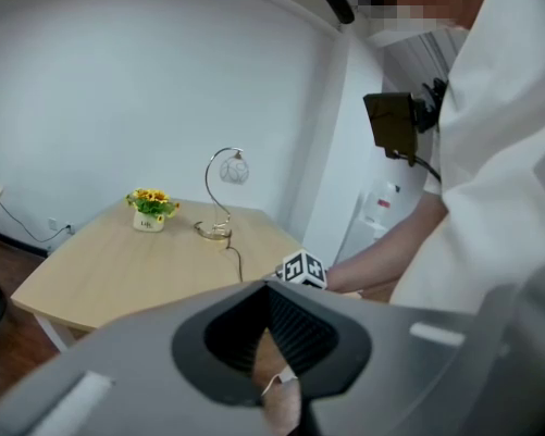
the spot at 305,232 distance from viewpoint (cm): 130.0
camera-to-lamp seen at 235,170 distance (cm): 62.8
